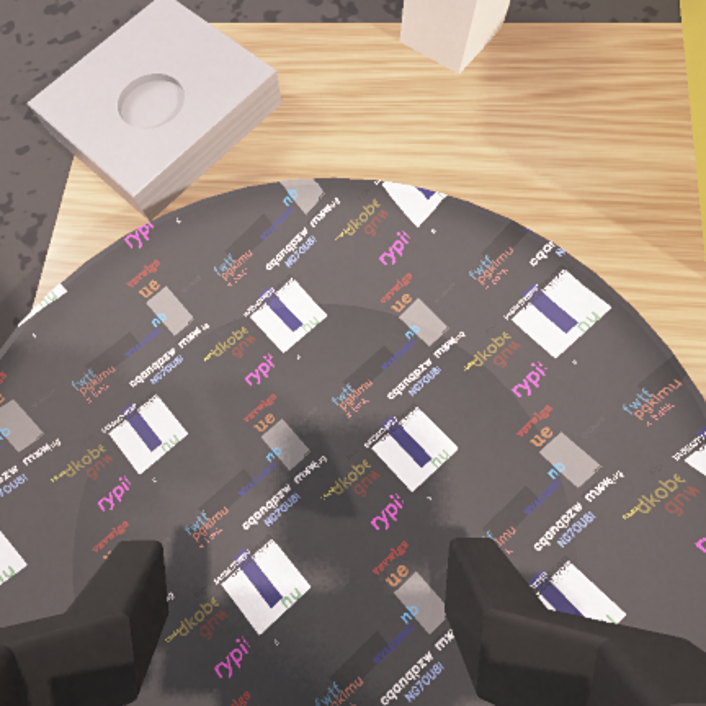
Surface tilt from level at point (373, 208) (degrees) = 25
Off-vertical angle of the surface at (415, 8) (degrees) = 0
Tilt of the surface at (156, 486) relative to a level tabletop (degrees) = 0
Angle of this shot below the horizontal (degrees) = 71
